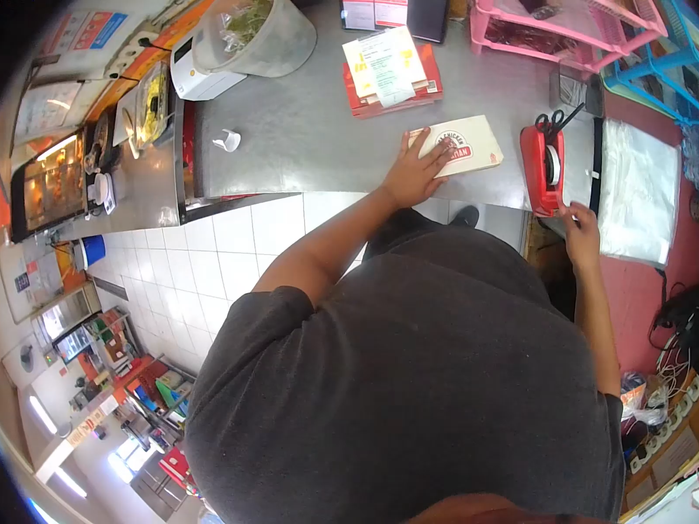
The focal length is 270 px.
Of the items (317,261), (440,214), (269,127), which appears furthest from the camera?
(440,214)

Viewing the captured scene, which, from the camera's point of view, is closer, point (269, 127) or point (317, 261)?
point (317, 261)

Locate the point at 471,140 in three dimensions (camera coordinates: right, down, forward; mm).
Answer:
(232, -242, 449)

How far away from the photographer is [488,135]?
1.422 feet

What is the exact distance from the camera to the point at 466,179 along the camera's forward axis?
1.742ft

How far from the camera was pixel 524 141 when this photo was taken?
1.451 feet

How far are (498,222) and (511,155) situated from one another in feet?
2.623

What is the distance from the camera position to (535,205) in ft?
1.531

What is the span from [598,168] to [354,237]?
1.879 ft

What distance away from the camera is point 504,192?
50.7 centimetres

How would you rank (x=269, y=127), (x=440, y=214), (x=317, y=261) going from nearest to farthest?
(x=317, y=261) → (x=269, y=127) → (x=440, y=214)

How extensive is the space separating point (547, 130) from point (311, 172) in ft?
1.739

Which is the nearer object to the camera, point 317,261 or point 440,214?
point 317,261

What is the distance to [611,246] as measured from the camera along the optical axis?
1.285ft

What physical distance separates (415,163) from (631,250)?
576 millimetres

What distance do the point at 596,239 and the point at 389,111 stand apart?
0.487 metres

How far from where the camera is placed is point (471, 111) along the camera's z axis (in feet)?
1.601

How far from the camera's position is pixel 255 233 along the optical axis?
1.665 metres

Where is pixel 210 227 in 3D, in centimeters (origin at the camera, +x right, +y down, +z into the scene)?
(-103.0, -25.9, 179.1)

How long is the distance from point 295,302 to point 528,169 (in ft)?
1.757

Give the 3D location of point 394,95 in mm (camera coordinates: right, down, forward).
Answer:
(61, -256, 350)

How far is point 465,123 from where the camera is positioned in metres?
0.446
